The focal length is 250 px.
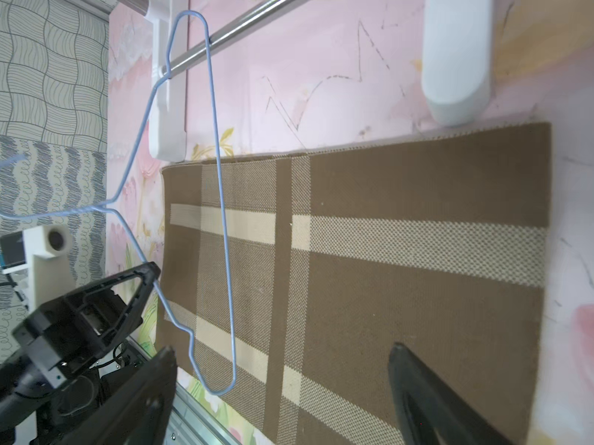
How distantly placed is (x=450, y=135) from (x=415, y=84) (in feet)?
0.15

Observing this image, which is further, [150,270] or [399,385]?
[150,270]

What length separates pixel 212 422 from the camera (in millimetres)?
346

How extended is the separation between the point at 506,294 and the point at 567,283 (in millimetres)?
30

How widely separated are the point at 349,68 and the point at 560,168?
0.16m

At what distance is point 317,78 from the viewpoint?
0.24m

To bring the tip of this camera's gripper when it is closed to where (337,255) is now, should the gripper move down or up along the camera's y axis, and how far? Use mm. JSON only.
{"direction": "up", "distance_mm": 22}

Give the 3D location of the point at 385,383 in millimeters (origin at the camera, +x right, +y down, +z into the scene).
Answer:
(69, 118, 202)

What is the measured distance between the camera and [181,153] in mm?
379

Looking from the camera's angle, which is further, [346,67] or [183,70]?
[183,70]

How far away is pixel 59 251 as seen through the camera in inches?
9.47

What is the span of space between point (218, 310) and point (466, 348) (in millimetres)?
265

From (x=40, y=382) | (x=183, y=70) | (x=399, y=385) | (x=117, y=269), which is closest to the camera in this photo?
(x=399, y=385)

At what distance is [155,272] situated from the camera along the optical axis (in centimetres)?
25.0

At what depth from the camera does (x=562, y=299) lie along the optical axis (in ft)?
0.51

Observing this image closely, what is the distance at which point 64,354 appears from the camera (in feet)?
0.67

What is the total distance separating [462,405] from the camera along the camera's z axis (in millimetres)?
69

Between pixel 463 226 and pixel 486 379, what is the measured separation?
9.0 cm

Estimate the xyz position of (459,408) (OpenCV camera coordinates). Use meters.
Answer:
(0.042, 0.045, 0.068)

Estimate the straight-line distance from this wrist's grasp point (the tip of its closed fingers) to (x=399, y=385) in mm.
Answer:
42

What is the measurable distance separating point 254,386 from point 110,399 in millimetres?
259

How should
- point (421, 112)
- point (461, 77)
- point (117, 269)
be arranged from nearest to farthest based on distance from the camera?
point (461, 77)
point (421, 112)
point (117, 269)

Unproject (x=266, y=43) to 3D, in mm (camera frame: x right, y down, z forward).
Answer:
(-36, -193, 283)

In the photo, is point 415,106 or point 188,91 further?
point 188,91

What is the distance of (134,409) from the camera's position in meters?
0.07

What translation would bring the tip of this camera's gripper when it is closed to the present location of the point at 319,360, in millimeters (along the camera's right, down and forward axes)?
(26, 71, 143)

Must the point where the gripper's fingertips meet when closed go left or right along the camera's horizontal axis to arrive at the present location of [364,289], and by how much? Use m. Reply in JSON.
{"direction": "right", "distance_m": 0.061}
